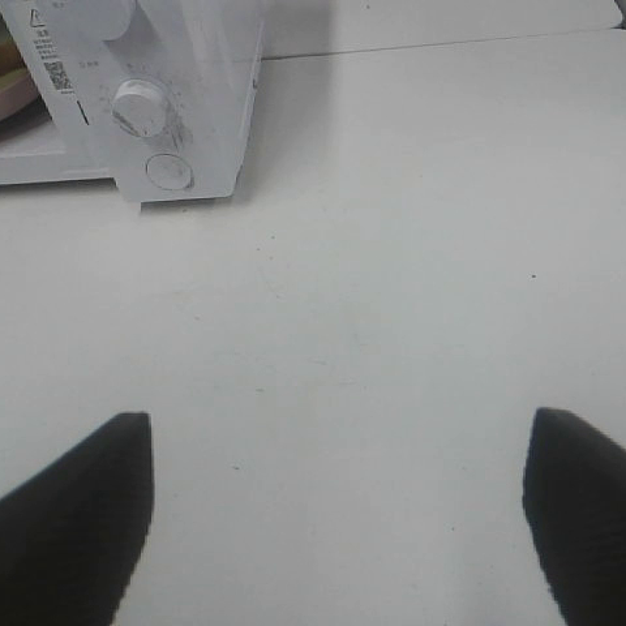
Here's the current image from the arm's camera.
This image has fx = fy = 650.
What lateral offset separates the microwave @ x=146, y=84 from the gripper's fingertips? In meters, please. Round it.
0.13 m left, approximately.
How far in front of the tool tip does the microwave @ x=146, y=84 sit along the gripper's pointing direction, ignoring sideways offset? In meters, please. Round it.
Around 0.38 m forward.
